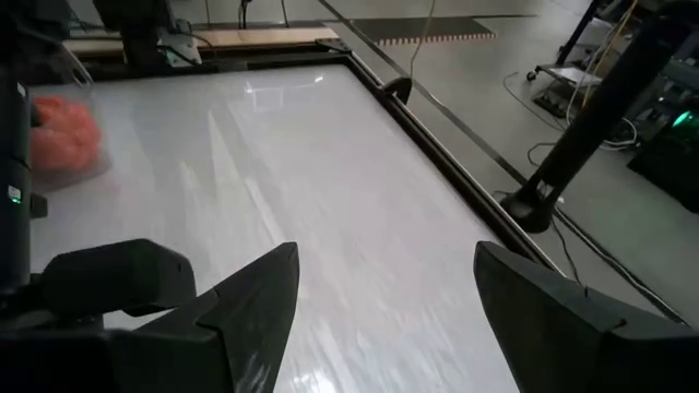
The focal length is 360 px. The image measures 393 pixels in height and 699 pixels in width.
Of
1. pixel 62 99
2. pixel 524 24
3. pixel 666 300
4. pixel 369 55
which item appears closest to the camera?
pixel 62 99

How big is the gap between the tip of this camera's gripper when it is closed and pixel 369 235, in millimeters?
325

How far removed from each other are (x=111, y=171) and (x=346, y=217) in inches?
11.64

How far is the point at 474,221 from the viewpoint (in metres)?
0.478

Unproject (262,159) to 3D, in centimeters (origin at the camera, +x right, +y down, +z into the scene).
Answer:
(-12.7, -5.5, 49.5)

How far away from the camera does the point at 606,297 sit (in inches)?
2.77

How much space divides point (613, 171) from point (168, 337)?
2.795 m

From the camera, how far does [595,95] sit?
1.327m

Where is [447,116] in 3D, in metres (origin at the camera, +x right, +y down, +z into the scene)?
(0.627, -0.557, 2.375)

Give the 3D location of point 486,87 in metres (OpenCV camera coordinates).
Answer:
(1.040, -0.873, 2.766)

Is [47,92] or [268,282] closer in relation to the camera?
[268,282]

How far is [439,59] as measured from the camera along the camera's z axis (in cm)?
300.0

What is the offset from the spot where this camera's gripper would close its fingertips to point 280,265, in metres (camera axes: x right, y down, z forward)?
(-0.029, -0.002, -0.022)

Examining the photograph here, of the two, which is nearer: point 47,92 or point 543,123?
point 47,92

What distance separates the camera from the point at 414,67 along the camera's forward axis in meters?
2.819

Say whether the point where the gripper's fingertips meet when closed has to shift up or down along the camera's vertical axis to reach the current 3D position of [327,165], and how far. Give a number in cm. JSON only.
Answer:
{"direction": "up", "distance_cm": 6.7}

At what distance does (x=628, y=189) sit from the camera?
84.79 inches

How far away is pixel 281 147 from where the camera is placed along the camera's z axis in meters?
0.519

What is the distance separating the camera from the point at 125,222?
15.27 inches

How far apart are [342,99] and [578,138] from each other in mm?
1216

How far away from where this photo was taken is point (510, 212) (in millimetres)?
1717

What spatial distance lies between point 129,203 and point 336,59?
19.29 inches

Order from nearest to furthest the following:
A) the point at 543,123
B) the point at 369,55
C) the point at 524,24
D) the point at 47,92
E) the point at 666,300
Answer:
the point at 47,92
the point at 666,300
the point at 543,123
the point at 369,55
the point at 524,24

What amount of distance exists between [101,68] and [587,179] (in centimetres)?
243.0

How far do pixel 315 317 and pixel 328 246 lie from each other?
8.8 centimetres

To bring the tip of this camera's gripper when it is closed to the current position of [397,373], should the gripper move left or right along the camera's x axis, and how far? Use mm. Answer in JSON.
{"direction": "right", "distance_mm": 29}

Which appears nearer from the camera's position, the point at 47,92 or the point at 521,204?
the point at 47,92
